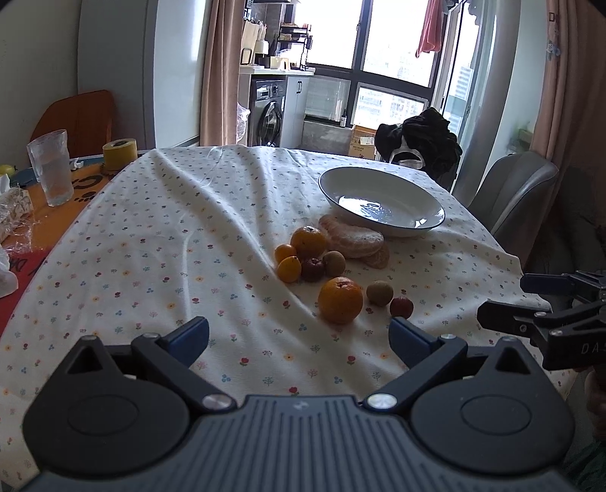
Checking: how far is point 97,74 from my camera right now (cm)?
Approximately 78.9 centimetres.
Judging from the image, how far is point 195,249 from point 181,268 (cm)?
I get 3.7 centimetres.
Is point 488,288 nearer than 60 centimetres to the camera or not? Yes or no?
Yes.
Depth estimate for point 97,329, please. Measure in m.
I'd say 0.203 metres.
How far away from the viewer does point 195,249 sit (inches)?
It's 12.4 inches away.
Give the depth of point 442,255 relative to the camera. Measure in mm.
Approximately 374 millimetres.
